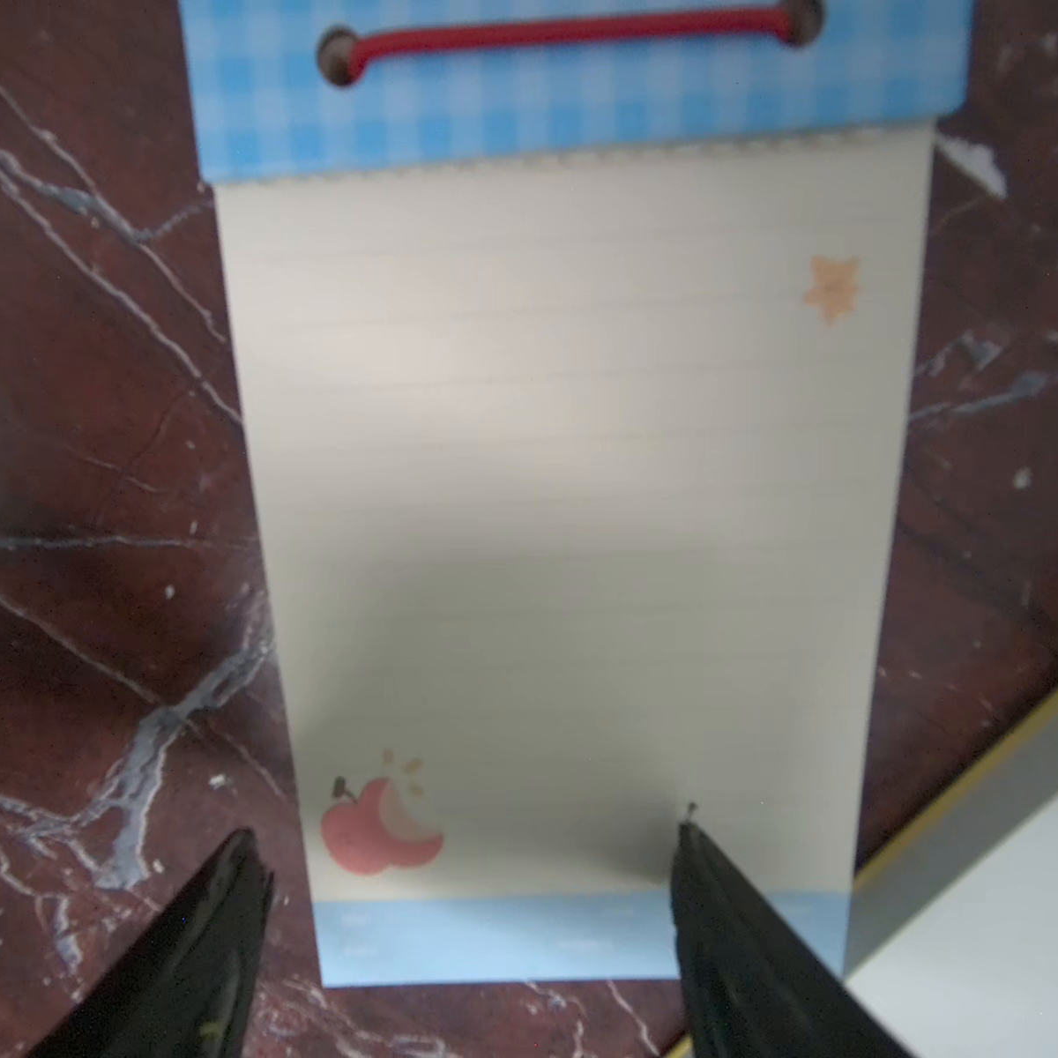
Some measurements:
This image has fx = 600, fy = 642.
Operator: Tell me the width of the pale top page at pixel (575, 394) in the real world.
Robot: approximately 9.3cm
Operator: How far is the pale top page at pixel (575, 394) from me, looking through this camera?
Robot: approximately 8.3cm
